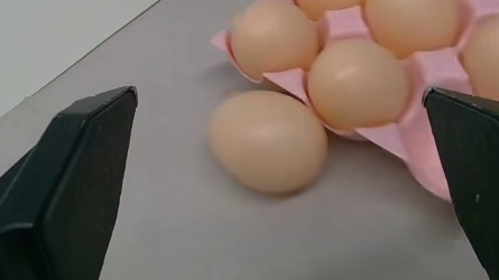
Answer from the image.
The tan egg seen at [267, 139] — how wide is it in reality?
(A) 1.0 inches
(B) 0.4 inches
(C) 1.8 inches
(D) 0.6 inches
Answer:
C
